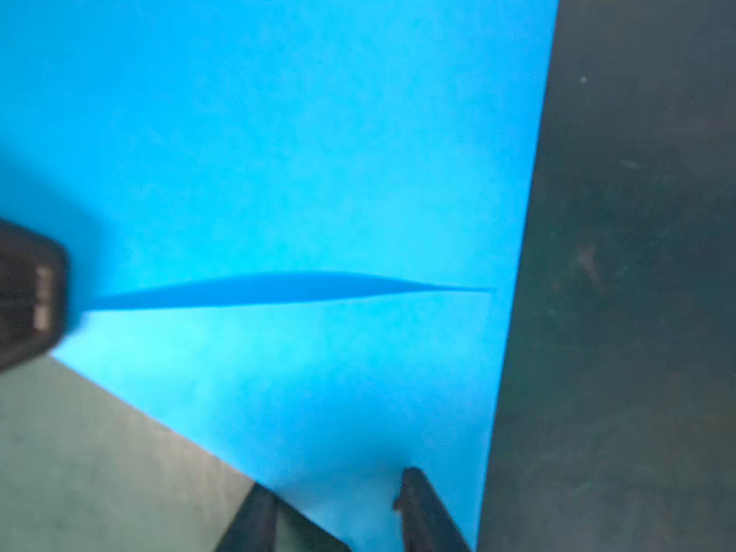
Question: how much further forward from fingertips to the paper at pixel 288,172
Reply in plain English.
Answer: The approach-axis offset between the TCP and the paper at pixel 288,172 is 2.4 centimeters.

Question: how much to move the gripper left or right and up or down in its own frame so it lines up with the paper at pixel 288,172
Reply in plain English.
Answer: Aligning the claw with the paper at pixel 288,172 in the gripper frame takes 0.9 centimeters left and 7.0 centimeters up.

